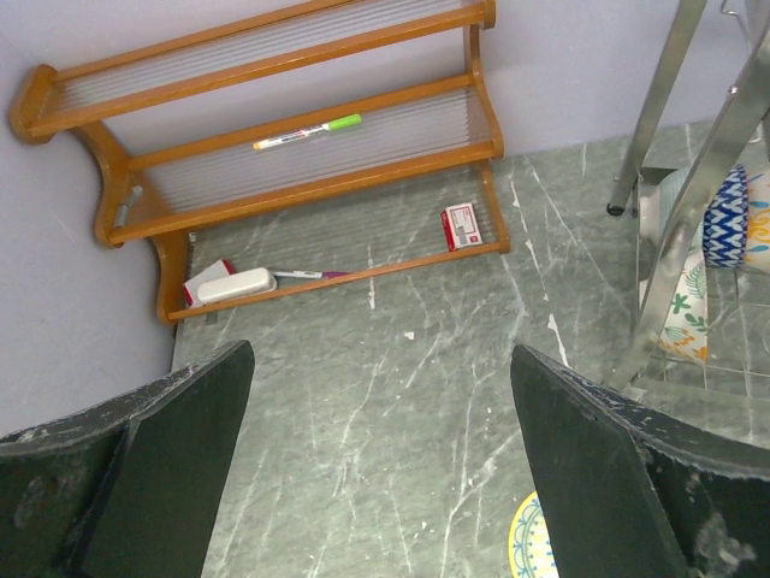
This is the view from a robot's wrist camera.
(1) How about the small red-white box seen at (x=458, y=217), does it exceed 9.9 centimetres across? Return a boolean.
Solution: False
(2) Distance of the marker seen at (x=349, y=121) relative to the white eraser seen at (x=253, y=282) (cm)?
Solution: Around 25.1 centimetres, point to point.
